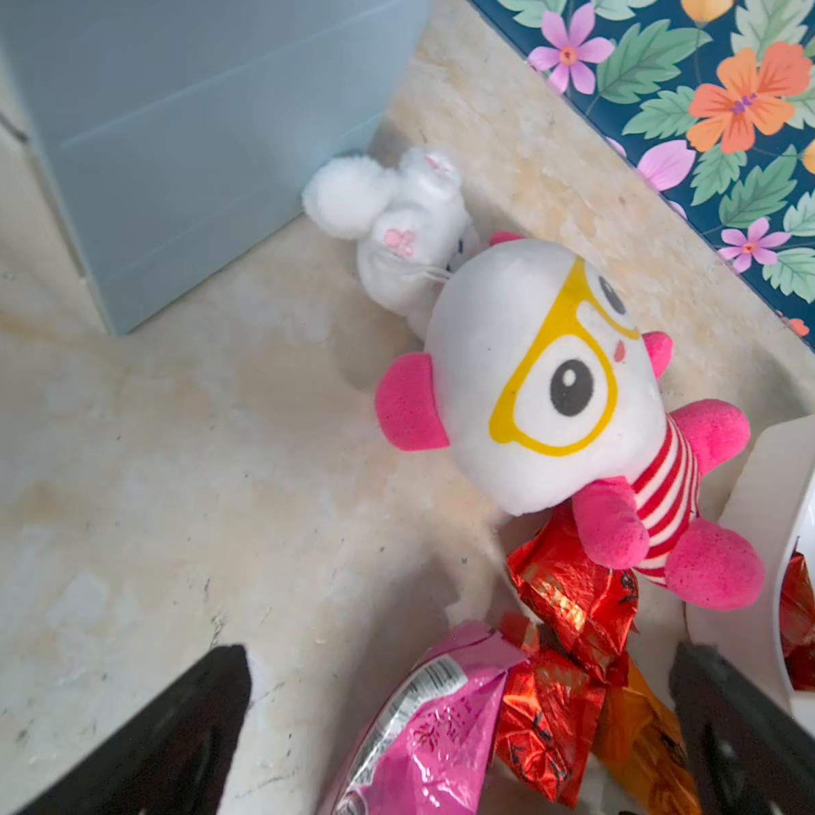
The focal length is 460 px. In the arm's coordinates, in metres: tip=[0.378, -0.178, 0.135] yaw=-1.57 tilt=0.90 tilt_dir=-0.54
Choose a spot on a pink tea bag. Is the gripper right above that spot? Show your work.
Pink tea bag: at (416, 765)
Where the gripper would land: (318, 606)
Error right in the image ≈ 0.032 m
Error up in the image ≈ -0.051 m
Image right, in the arm's axes = (cos(yaw), sin(yaw)) = (cos(-1.57), sin(-1.57)) = (0.001, -1.000)
Image up, in the arm's axes = (-sin(yaw), cos(yaw)) = (1.000, 0.001)
Move = error right × image right + error up × image up = 0.032 × (0.001, -1.000) + (-0.051) × (1.000, 0.001) = (-0.051, -0.032) m
Goal = tip + move = (0.378, -0.178) + (-0.051, -0.032) = (0.327, -0.210) m
Distance to move = √((-0.051)² + (-0.032)²) = 0.060 m
Lined up (within 0.02 m)? 0.060 ≥ 0.02, so no
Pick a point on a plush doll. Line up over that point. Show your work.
Plush doll: at (398, 210)
Where the gripper would land: (318, 606)
Error right in the image ≈ 0.008 m
Error up in the image ≈ 0.153 m
Image right, in the arm's axes = (cos(yaw), sin(yaw)) = (cos(-1.57), sin(-1.57)) = (0.001, -1.000)
Image up, in the arm's axes = (-sin(yaw), cos(yaw)) = (1.000, 0.001)
Move = error right × image right + error up × image up = 0.008 × (0.001, -1.000) + 0.153 × (1.000, 0.001) = (0.153, -0.008) m
Goal = tip + move = (0.378, -0.178) + (0.153, -0.008) = (0.531, -0.186) m
Distance to move = √(0.153² + (-0.008)²) = 0.153 m
Lined up before moving (within 0.02 m)? 0.153 ≥ 0.02, so no
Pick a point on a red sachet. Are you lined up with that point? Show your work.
Red sachet: at (579, 595)
Where the gripper would land: (318, 606)
Error right in the image ≈ 0.118 m
Error up in the image ≈ 0.000 m
Image right, in the arm's axes = (cos(yaw), sin(yaw)) = (cos(-1.57), sin(-1.57)) = (0.001, -1.000)
Image up, in the arm's axes = (-sin(yaw), cos(yaw)) = (1.000, 0.001)
Move = error right × image right + error up × image up = 0.118 × (0.001, -1.000) + 0.000 × (1.000, 0.001) = (0.000, -0.118) m
Goal = tip + move = (0.378, -0.178) + (0.000, -0.118) = (0.378, -0.296) m
Distance to move = √(0.000² + (-0.118)²) = 0.118 m
Lined up (within 0.02 m)? 0.118 ≥ 0.02, so no
